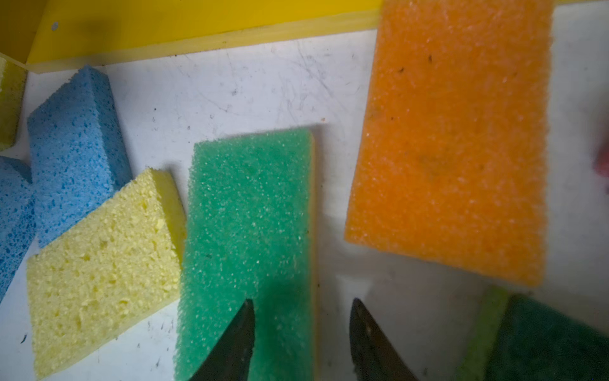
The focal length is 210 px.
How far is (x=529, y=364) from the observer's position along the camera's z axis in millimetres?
72

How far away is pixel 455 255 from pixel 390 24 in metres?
0.104

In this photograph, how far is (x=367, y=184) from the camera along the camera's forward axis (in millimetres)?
95

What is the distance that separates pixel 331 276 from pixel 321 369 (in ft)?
0.131

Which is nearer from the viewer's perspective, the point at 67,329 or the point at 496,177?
the point at 496,177

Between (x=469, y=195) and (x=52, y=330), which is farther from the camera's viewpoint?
(x=52, y=330)

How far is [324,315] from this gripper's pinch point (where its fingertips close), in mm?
19

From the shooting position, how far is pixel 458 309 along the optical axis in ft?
0.306

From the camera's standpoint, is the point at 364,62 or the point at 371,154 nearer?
the point at 371,154

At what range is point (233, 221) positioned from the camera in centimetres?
11.0

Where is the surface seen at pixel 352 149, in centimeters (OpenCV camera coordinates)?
(2.7, -2.0, 11.9)

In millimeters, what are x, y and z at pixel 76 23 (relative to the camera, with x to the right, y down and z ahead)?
(-212, -143, 199)

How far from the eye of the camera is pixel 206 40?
153 mm

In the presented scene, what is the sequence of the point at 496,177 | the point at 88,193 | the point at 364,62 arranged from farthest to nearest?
the point at 88,193
the point at 364,62
the point at 496,177

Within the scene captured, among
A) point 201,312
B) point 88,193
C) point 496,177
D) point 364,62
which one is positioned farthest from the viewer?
point 88,193

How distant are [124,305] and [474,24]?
225mm

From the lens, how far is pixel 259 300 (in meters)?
0.098

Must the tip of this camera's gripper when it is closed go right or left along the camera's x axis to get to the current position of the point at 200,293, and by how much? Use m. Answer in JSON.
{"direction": "left", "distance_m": 0.050}

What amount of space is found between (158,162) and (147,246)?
0.192ft

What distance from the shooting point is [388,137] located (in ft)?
0.315

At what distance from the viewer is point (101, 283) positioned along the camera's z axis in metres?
0.132

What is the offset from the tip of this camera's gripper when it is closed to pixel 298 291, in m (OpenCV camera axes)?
(-0.002, -0.007, 0.001)

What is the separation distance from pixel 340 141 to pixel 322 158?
1.3 cm

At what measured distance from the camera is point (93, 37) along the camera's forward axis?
188mm

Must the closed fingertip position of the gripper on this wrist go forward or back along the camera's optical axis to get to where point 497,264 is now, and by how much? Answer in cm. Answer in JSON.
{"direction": "back", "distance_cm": 1.7}

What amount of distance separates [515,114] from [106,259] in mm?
224

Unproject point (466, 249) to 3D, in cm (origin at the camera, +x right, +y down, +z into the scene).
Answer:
(6.1, 2.2, 8.1)
